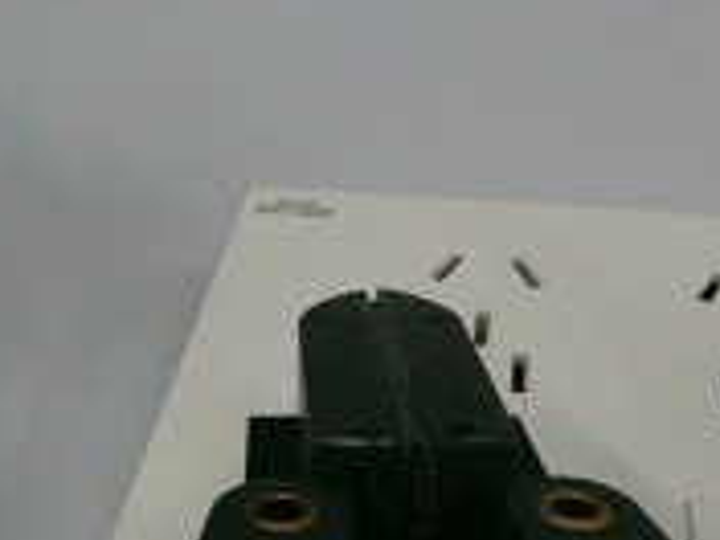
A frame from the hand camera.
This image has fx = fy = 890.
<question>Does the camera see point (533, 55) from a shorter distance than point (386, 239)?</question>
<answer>no</answer>
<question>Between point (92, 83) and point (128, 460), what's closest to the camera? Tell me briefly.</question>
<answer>point (128, 460)</answer>
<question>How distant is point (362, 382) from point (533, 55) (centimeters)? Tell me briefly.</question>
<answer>Roughly 19.5 cm in a straight line.</answer>
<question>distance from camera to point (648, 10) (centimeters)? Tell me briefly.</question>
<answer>Its depth is about 27.6 cm.</answer>
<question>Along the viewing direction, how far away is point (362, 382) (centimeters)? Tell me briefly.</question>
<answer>That's 8.7 cm.</answer>
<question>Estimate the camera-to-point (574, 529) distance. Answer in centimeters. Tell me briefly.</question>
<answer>I'd estimate 6.9 cm.</answer>
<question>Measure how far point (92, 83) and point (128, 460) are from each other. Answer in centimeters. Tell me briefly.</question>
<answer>They're about 13.9 cm apart.</answer>
